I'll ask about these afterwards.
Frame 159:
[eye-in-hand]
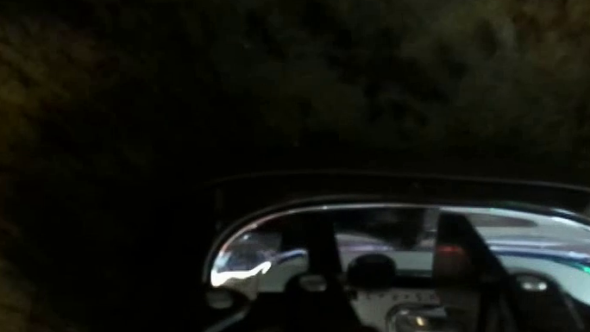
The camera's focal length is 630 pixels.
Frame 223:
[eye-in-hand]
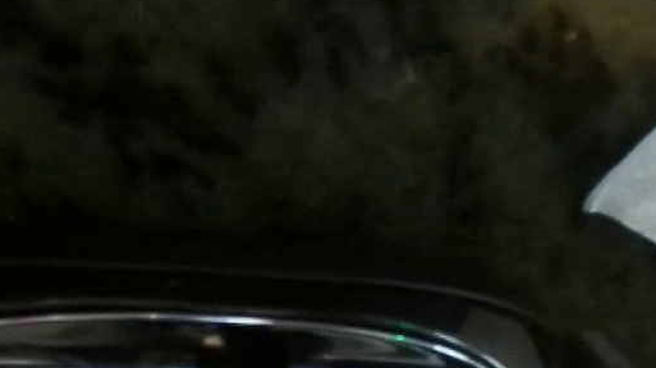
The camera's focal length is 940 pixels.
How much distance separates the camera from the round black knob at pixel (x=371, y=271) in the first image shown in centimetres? Approximately 17.7 cm.
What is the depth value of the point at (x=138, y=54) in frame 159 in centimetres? 18.5 cm, roughly.
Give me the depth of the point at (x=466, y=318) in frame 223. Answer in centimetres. About 19.0 cm.
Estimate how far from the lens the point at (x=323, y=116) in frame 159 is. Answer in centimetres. 20.6 cm from the camera.
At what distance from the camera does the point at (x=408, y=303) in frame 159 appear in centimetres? The point at (x=408, y=303) in frame 159 sits about 17.5 cm away.
